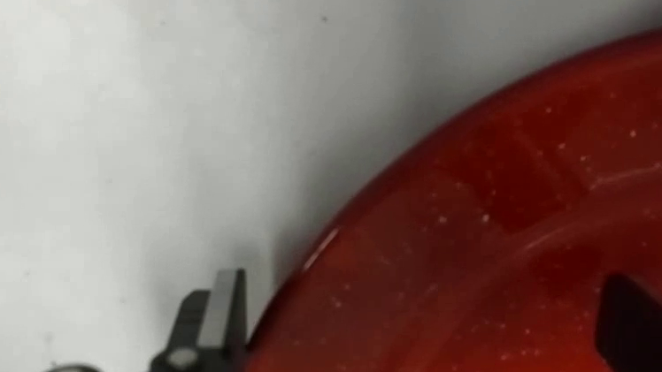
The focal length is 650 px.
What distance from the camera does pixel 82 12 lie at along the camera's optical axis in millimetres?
156

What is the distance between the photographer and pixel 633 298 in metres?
0.149

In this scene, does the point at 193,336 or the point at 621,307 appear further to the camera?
the point at 621,307

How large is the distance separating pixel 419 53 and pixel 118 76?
0.074m

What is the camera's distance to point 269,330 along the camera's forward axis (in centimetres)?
16.8

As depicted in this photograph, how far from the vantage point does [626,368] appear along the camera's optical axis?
151 mm

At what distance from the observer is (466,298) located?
0.546 ft

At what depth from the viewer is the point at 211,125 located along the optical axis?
0.163 metres

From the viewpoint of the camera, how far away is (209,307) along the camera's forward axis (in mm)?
138

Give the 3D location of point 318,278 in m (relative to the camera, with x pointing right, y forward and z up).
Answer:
(-0.003, 0.165, -0.024)

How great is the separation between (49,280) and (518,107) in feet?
0.427

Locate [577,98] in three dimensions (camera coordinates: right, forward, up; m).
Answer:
(0.056, 0.153, 0.020)

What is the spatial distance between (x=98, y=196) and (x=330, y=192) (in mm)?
61

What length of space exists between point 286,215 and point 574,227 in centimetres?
7.1

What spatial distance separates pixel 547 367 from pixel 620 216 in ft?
0.143

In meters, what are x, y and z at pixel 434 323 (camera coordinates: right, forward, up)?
(0.027, 0.168, -0.036)

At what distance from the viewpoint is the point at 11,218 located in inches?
6.66

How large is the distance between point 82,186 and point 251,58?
5.6cm

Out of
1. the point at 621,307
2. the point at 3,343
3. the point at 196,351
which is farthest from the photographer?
the point at 3,343

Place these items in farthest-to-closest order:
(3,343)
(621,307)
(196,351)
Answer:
(3,343) > (621,307) > (196,351)

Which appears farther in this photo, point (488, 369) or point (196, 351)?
point (488, 369)

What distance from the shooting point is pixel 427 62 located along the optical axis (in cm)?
16.0
